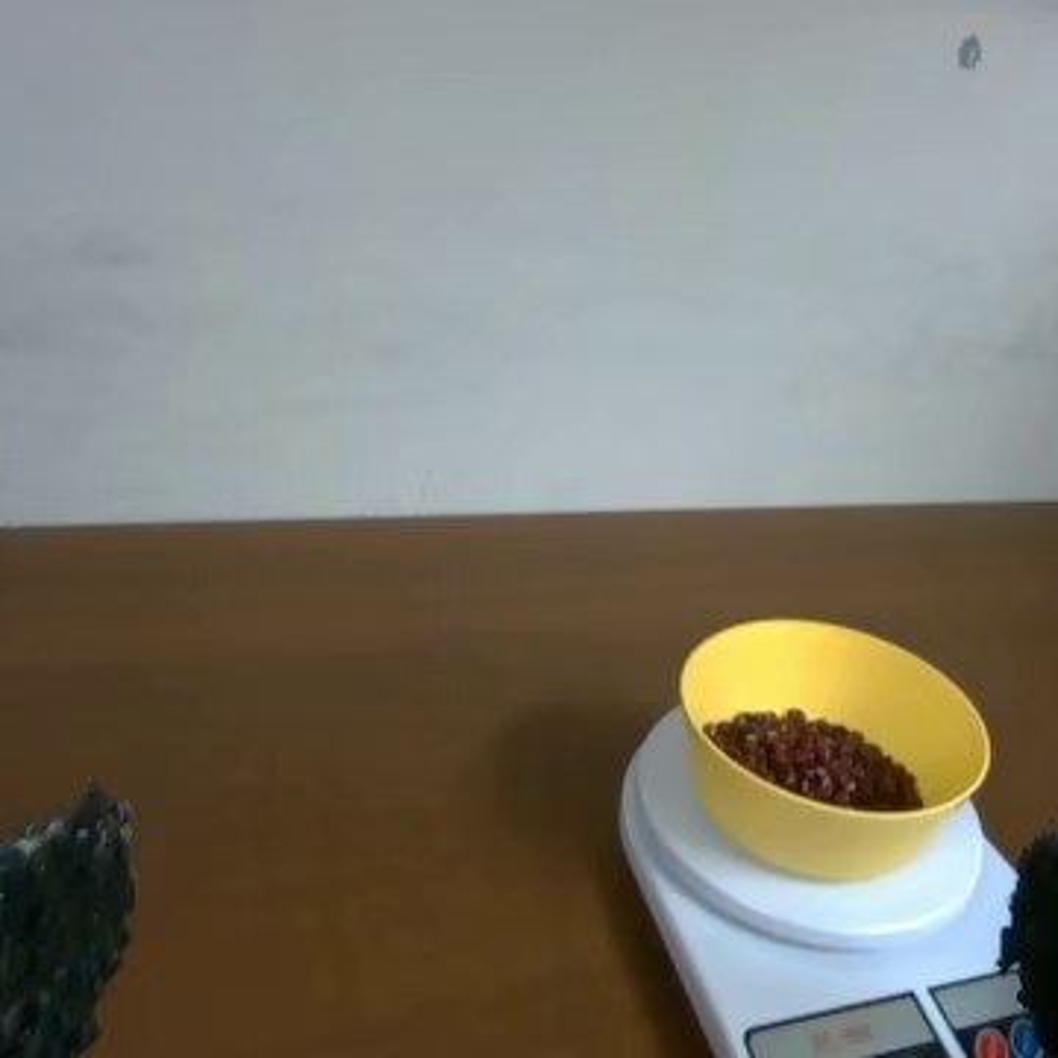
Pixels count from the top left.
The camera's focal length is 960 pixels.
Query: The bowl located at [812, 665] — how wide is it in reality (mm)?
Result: That'd be about 115 millimeters.
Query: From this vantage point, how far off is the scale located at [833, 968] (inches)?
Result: 13.1 inches from the camera.
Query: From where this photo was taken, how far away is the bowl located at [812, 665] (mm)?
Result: Somewhere near 424 millimeters.
